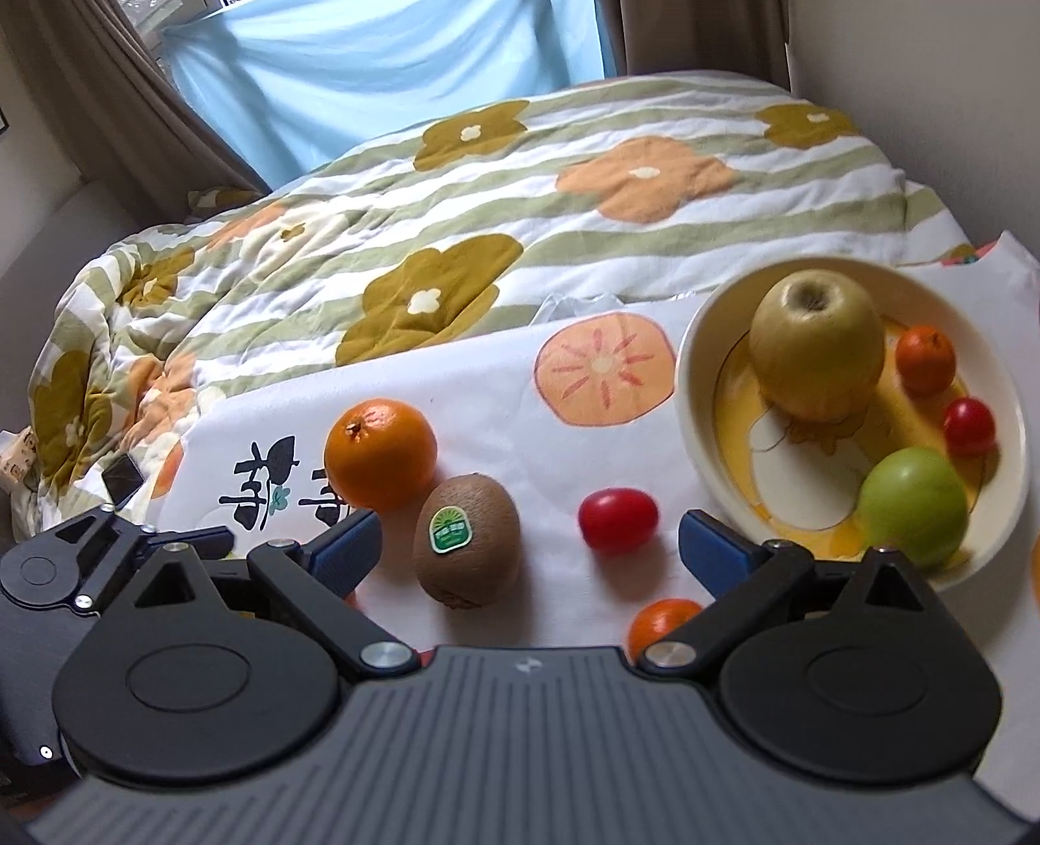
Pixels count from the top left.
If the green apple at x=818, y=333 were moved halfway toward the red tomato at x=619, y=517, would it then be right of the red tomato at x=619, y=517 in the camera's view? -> yes
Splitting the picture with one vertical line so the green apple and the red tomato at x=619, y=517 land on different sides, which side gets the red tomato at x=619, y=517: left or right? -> left
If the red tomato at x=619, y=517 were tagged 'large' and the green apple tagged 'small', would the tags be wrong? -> yes
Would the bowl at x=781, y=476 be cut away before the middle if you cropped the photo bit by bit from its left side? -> no
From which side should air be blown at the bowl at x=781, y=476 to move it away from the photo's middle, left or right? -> left
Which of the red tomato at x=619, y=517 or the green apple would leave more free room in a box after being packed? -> the red tomato
